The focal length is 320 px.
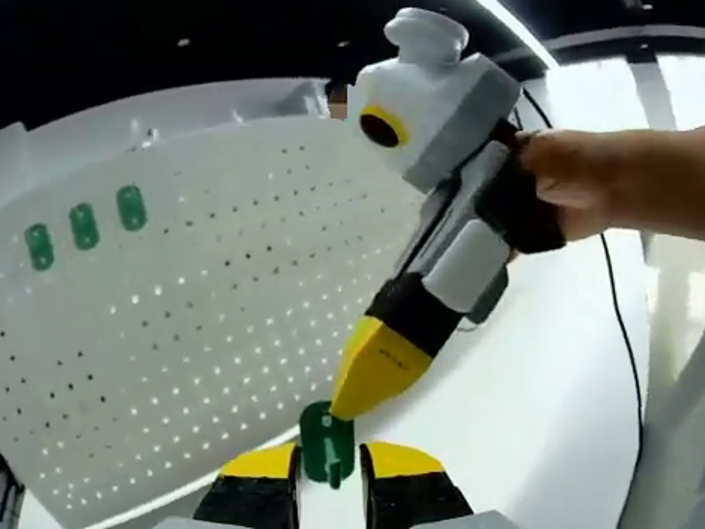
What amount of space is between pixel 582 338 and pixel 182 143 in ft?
1.896

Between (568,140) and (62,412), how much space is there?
442 millimetres

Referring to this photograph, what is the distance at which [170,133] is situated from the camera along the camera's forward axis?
2.365m

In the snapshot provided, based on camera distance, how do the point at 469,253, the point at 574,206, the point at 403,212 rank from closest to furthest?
the point at 469,253 → the point at 574,206 → the point at 403,212

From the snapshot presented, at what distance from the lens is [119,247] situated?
9.49 inches

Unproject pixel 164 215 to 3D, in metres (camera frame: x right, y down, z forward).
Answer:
(-0.181, -0.052, 0.270)

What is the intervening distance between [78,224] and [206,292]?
0.496 ft

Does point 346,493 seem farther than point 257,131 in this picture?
No

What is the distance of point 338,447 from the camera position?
11.2 cm

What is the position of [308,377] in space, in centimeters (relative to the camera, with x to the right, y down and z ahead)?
(-5.3, 14.0, 37.5)

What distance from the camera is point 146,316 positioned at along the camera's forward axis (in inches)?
10.16

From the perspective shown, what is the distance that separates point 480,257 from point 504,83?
0.091 metres

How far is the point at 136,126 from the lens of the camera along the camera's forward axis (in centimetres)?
167.2

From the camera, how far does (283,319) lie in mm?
354

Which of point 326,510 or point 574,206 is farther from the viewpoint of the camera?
point 326,510

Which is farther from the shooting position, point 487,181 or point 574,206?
point 574,206

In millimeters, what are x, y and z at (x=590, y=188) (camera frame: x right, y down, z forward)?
(116, -40, 121)

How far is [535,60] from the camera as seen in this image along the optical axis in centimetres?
383.0

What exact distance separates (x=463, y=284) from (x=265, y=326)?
27.9 centimetres

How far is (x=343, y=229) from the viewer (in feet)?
1.331

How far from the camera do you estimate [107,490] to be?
204 mm

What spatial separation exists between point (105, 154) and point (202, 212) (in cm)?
272.0

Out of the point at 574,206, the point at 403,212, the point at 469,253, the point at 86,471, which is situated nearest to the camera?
the point at 469,253
